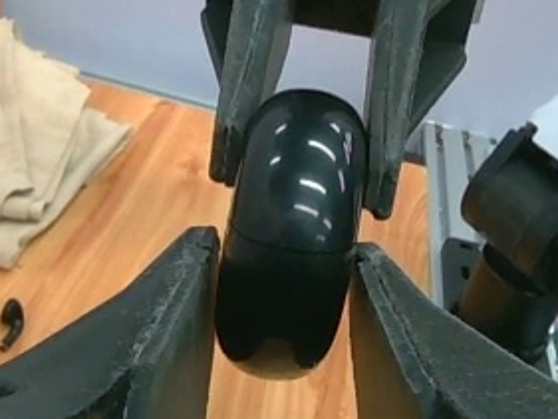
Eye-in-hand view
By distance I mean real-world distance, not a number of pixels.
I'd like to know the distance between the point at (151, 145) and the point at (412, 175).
~0.24 meters
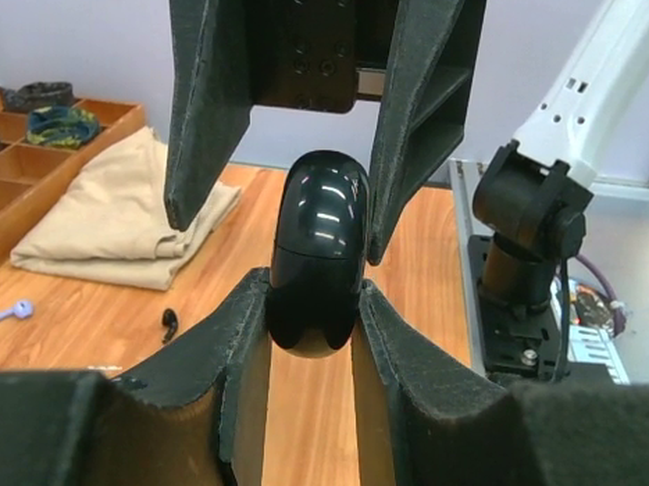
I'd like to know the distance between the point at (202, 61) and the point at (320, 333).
~0.09 meters
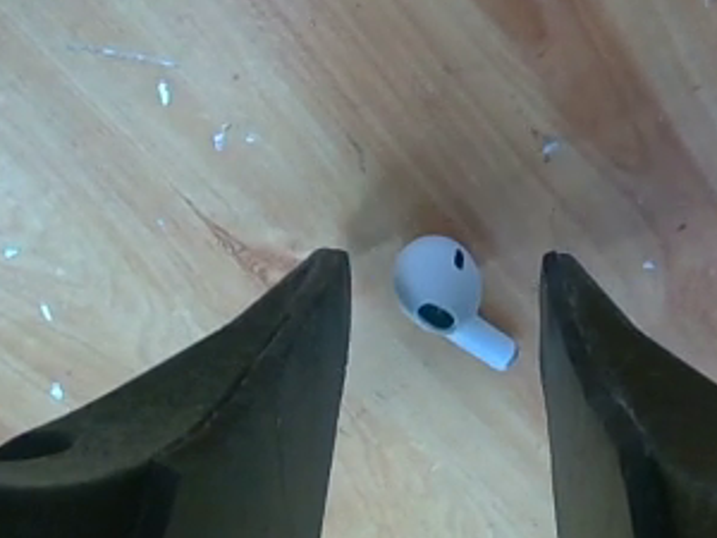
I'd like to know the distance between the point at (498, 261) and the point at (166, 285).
~0.06 meters
